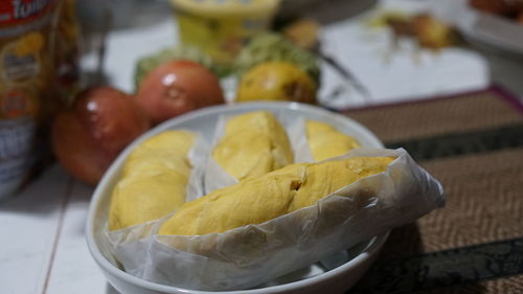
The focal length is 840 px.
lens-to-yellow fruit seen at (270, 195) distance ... 563 millimeters
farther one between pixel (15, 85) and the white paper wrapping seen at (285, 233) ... pixel (15, 85)
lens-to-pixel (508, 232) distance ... 698 millimeters
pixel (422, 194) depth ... 590 millimeters
